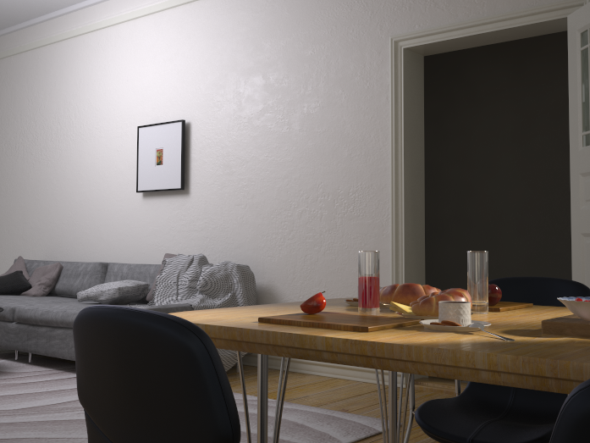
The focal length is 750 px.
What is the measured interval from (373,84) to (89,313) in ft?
13.4

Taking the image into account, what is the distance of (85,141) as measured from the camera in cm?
702

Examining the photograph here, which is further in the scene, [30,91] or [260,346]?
[30,91]

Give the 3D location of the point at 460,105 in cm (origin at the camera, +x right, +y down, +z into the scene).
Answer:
(182, -128, 831)

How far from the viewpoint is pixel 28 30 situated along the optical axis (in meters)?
7.72

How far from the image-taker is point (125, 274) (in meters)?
6.05

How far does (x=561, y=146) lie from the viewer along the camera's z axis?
7.60 meters

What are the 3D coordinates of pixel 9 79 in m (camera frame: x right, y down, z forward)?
(-3.06, -1.52, 7.91)

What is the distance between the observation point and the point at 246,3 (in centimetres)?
576

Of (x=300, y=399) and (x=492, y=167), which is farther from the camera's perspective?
(x=492, y=167)

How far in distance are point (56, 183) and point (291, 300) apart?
3.14 meters

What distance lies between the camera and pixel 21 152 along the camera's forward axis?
7.72 m

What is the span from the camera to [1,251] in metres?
7.90

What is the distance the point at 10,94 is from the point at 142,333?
7.54 m

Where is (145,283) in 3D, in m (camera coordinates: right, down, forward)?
(-1.15, 0.47, 5.73)

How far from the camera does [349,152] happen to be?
512 centimetres

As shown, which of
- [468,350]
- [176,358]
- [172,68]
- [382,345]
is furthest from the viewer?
[172,68]

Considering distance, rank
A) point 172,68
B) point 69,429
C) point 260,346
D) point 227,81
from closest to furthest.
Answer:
point 260,346, point 69,429, point 227,81, point 172,68

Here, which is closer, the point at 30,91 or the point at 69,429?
the point at 69,429

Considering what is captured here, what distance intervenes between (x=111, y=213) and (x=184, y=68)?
1.52 metres

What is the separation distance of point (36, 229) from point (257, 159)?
3015mm

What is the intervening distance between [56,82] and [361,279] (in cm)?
645

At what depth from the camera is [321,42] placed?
5.30 meters
